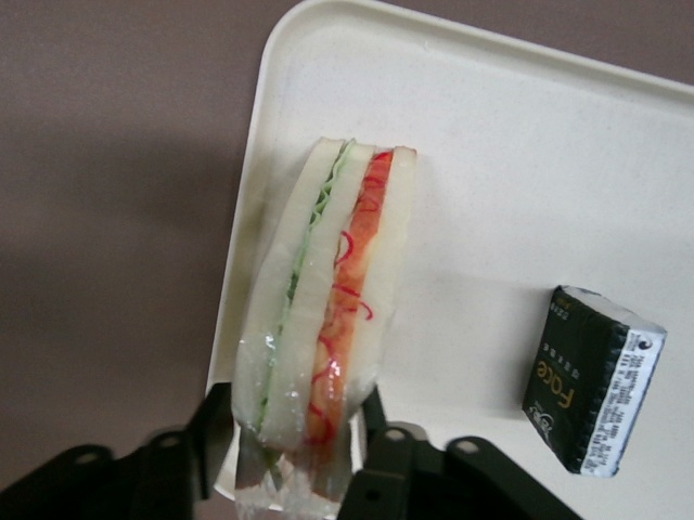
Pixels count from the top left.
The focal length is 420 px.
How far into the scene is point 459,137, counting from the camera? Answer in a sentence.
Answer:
Point 459,137 appears at a camera distance of 20.1 centimeters.
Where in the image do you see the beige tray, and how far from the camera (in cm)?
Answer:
488,164, 20.4 centimeters
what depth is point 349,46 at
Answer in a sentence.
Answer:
The depth of point 349,46 is 19.1 centimeters.
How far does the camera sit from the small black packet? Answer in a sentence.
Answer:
In this image, the depth of the small black packet is roughly 17.5 centimeters.
